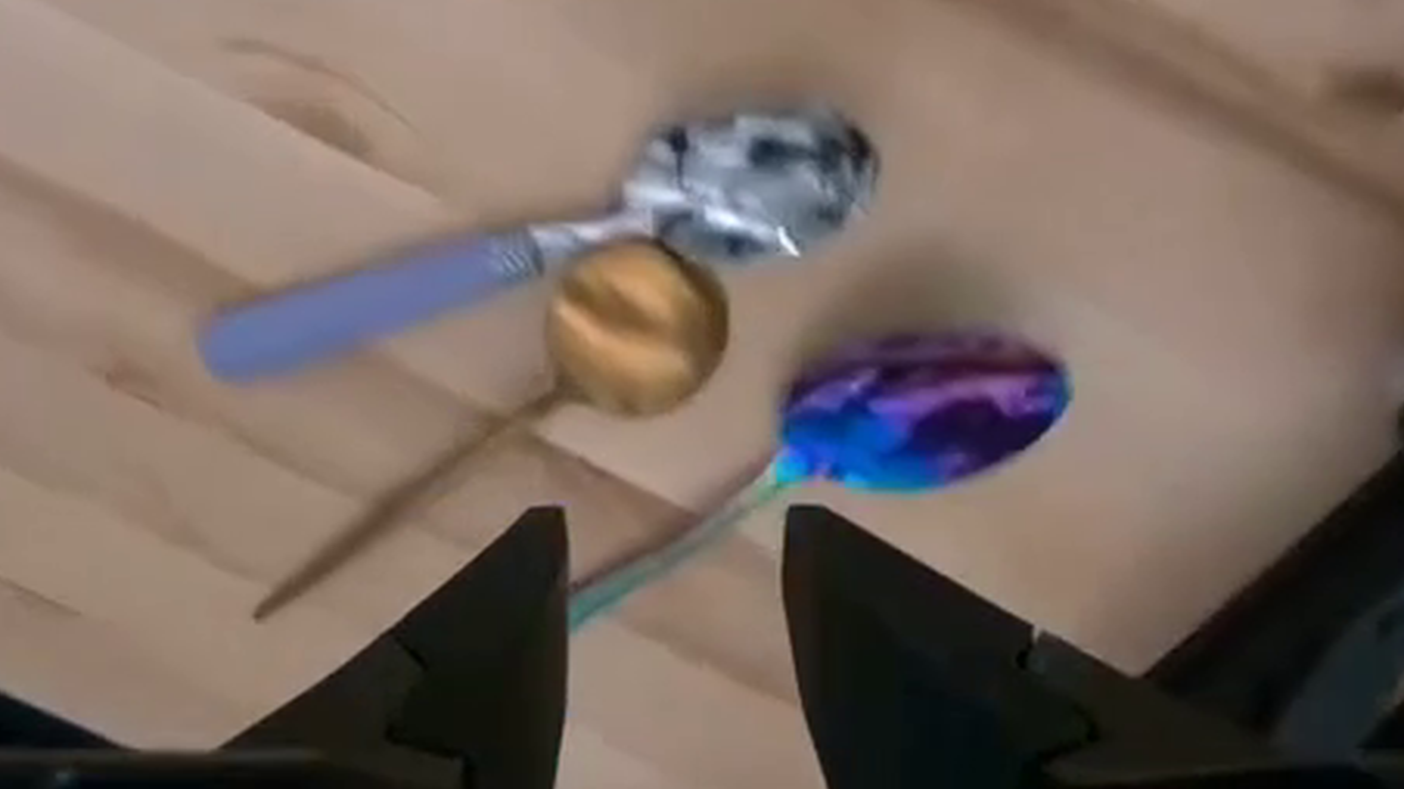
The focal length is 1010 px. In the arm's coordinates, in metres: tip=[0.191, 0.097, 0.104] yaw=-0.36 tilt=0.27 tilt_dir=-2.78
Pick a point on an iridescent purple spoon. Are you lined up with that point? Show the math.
Iridescent purple spoon: at (917, 408)
Going straight down, the gripper lands at: (759, 189)
Error right in the picture ≈ 0.037 m
Error up in the picture ≈ -0.042 m
Picture right, in the arm's axes = (cos(yaw), sin(yaw)) = (cos(-0.36), sin(-0.36)) = (0.936, -0.352)
Picture up, in the arm's axes = (-sin(yaw), cos(yaw)) = (0.352, 0.936)
Move = error right × picture right + error up × picture up = 0.037 × (0.936, -0.352) + (-0.042) × (0.352, 0.936) = (0.020, -0.052) m
Goal = tip + move = (0.191, 0.097) + (0.020, -0.052) = (0.211, 0.045) m
Length of the move = √(0.020² + (-0.052)²) = 0.056 m
Lined up (within 0.02 m)? 0.056 ≥ 0.02, so no
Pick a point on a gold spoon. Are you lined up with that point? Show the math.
Gold spoon: at (635, 305)
Going straight down, the gripper lands at: (759, 189)
Error right in the picture ≈ -0.023 m
Error up in the picture ≈ -0.029 m
Picture right, in the arm's axes = (cos(yaw), sin(yaw)) = (cos(-0.36), sin(-0.36)) = (0.936, -0.352)
Picture up, in the arm's axes = (-sin(yaw), cos(yaw)) = (0.352, 0.936)
Move = error right × picture right + error up × picture up = -0.023 × (0.936, -0.352) + (-0.029) × (0.352, 0.936) = (-0.032, -0.019) m
Goal = tip + move = (0.191, 0.097) + (-0.032, -0.019) = (0.159, 0.078) m
Length of the move = √((-0.032)² + (-0.019)²) = 0.037 m
Lined up (within 0.02 m)? 0.037 ≥ 0.02, so no
